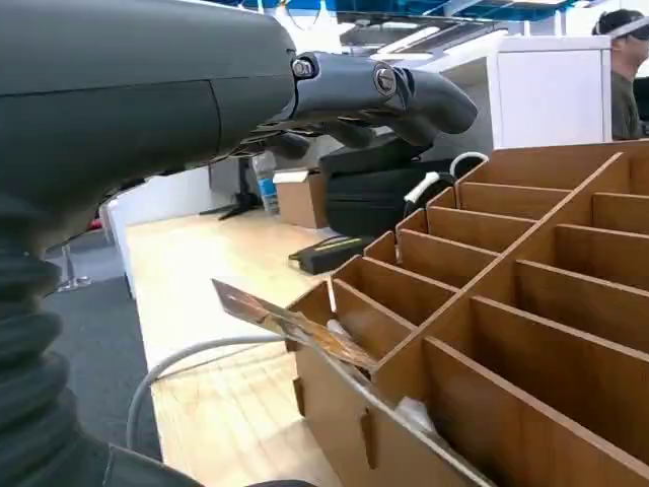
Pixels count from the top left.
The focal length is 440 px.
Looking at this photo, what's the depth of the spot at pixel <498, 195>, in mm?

245 millimeters or so.

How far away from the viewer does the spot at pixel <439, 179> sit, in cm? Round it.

Roughly 41 centimeters.

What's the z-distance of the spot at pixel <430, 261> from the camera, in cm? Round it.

It's about 24 centimeters away.

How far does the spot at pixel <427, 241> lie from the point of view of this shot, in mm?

About 240 millimeters from the camera.

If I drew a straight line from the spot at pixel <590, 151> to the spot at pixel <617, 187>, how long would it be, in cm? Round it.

Somewhere around 3 centimeters.

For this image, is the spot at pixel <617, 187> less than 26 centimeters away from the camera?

yes

